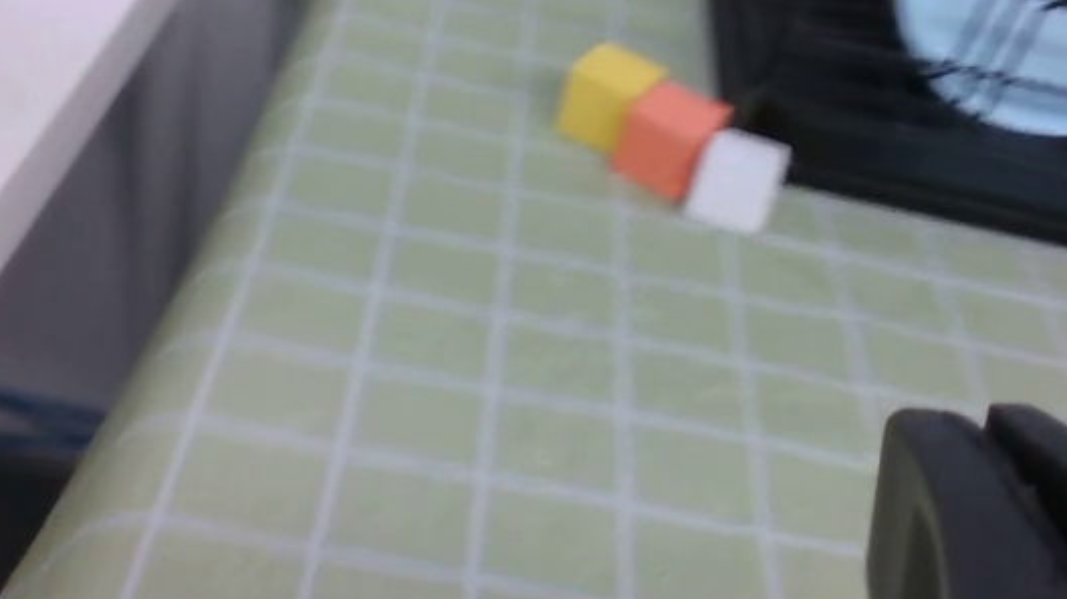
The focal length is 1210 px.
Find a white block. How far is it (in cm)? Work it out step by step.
Location: (739, 178)
Edges: (724, 227), (751, 136)
Apparent size = √((751 - 724)² + (227 - 136)²) = 95 px
True size ≈ 4.2 cm
Distance = focal length × true size / apparent size = 1210 × 4.2 / 95 = 53.5 cm
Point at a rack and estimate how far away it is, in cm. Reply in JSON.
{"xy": [815, 67], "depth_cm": 64.8}
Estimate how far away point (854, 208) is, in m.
0.577
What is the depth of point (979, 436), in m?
0.103
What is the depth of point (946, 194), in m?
0.583
